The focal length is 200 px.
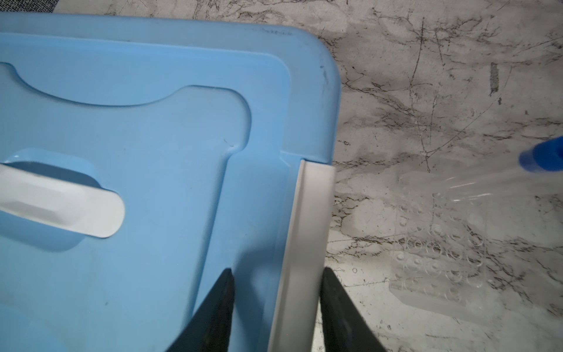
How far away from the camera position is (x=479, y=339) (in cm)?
21.3

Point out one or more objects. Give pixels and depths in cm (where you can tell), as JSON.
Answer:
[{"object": "clear plastic well rack", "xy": [439, 253]}, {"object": "white latch", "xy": [304, 232], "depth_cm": 9.0}]

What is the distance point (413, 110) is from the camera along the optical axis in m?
0.266

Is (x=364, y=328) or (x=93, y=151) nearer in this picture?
(x=364, y=328)

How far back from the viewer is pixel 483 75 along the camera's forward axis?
260 millimetres

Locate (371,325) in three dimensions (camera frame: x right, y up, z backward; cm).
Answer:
(11.5, -17.2, -23.1)

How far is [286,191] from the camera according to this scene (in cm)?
9.7

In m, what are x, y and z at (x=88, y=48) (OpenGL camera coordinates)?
(-0.129, 0.079, -0.136)

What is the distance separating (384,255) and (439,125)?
17.3cm

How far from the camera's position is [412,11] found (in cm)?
29.1

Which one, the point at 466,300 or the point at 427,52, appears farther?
the point at 427,52

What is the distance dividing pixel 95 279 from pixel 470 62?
44.3 cm

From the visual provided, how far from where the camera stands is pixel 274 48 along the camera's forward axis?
0.108m

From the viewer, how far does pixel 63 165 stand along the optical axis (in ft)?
0.418

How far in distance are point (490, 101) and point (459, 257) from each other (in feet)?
0.629

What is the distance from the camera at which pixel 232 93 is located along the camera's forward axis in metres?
0.113

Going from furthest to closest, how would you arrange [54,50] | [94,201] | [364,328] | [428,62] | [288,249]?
[428,62] → [54,50] → [94,201] → [288,249] → [364,328]

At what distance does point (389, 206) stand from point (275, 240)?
8.47 inches
